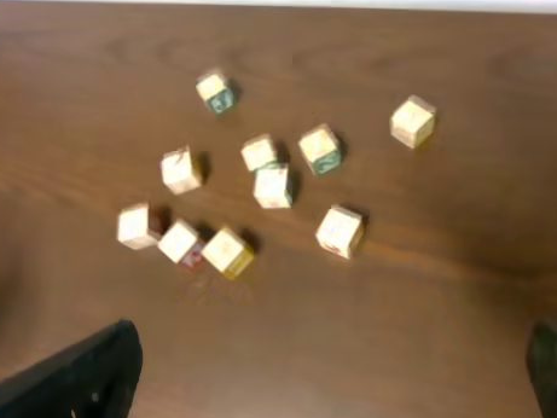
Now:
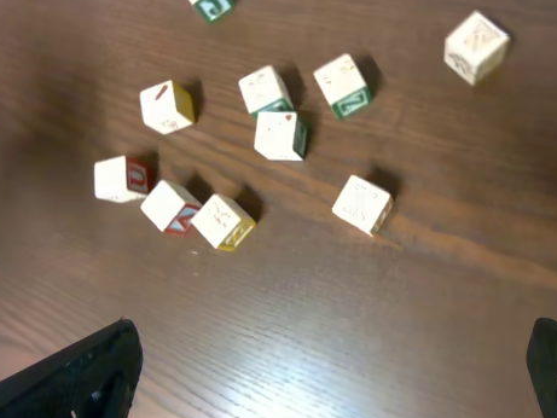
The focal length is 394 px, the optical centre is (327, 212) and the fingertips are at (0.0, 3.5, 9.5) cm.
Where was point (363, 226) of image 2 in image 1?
[341, 244]
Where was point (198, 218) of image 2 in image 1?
[207, 249]
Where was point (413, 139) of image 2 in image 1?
[374, 188]
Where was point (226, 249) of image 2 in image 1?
[229, 277]
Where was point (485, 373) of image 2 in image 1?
[449, 354]
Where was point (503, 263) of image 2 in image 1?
[453, 269]
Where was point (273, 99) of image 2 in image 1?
[268, 161]
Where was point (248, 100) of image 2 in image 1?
[248, 162]
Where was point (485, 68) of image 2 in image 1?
[420, 135]
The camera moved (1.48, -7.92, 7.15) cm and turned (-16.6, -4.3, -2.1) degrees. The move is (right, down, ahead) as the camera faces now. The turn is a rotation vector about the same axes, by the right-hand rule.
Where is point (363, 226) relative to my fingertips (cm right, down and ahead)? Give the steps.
Match in image 1: (341, 244)
Lens distortion: small
With the camera's turn undone = (341, 244) rotated by (16.6, 4.3, 2.1) degrees = (372, 129)
Disparity in y = 129 - 226 = -97 px
Pixels from centre = 129 - 212 = -83 px
Depth = (focal length × move down - pixels from centre × move ahead) / disparity = (394 × (-7.92) - (-83) × 7.15) / (-97) = (-3120.48 - (-593.45)) / (-97) = -2527.03 / (-97) = 26.1 cm
Right of the camera = (x - centre x) × depth / focal length = (363 - 327) × 26.1 / 394 = 2.4 cm
Down from the camera = (y - centre y) × depth / focal length = (226 - 212) × 26.1 / 394 = 0.9 cm
From the fingertips = (right, down, depth) - fingertips = (2.4, 0.9, 26.1) - (0.0, 3.5, 9.5) = (2.4, -2.6, 16.6) cm
Between the fingers? no
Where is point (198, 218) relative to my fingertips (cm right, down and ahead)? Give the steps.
Match in image 1: (207, 249)
Lens distortion: small
With the camera's turn undone = (207, 249) rotated by (16.6, 4.3, 2.1) degrees = (238, 130)
Disparity in y = 130 - 218 = -88 px
Pixels from centre = 130 - 212 = -82 px
Depth = (focal length × move down - pixels from centre × move ahead) / disparity = (394 × (-7.92) - (-82) × 7.15) / (-88) = (-3120.48 - (-586.3)) / (-88) = -2534.18 / (-88) = 28.8 cm
Right of the camera = (x - centre x) × depth / focal length = (198 - 327) × 28.8 / 394 = -9.4 cm
Down from the camera = (y - centre y) × depth / focal length = (218 - 212) × 28.8 / 394 = 0.4 cm
From the fingertips = (right, down, depth) - fingertips = (-9.4, 0.4, 28.8) - (0.0, 3.5, 9.5) = (-9.4, -3.1, 19.3) cm
Between the fingers? no
